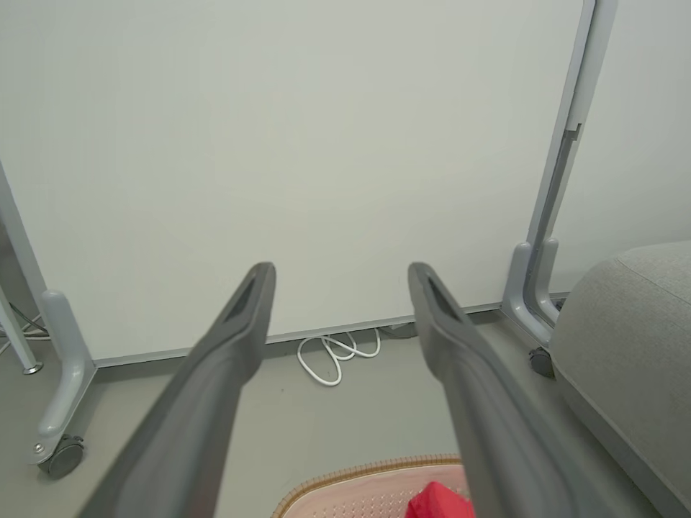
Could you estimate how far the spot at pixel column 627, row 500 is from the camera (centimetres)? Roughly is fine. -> 53 centimetres.
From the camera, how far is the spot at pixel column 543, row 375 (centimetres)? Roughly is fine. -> 76 centimetres.
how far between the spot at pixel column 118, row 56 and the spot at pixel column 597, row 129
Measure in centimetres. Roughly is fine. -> 88 centimetres.
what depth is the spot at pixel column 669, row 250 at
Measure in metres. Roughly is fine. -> 0.53 metres.
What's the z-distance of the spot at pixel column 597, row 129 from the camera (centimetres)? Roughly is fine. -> 71 centimetres.
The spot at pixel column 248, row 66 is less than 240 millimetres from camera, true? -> No.
